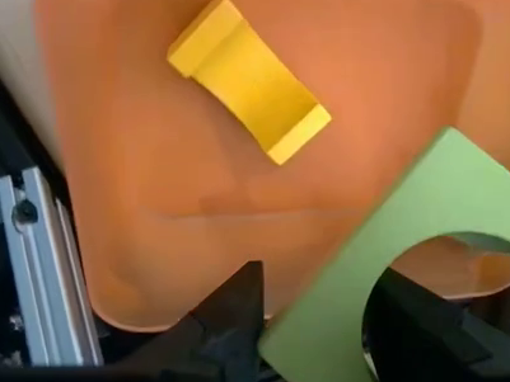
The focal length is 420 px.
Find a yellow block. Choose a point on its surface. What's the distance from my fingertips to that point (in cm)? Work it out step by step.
Where the fingertips would meet: pixel (317, 280), depth ≈ 10.9 cm
Yellow block: pixel (219, 53), depth ≈ 15.0 cm
Forward = object depth − fingertip depth = 15.0 − 10.9 = 4.1 cm
Right of the fingertips ≈ -3.2 cm
Down from the fingertips ≈ -7.5 cm
Distance = √(forward² + right² + down²) = √(4.1² + (-3.2)² + (-7.5)²) = 9.1 cm
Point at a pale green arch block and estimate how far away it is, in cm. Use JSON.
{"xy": [459, 198], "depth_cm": 8.4}
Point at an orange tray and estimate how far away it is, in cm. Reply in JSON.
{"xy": [490, 59], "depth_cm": 19.9}
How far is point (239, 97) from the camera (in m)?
0.16
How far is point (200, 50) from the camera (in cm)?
14.6
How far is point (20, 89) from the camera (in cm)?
16.7
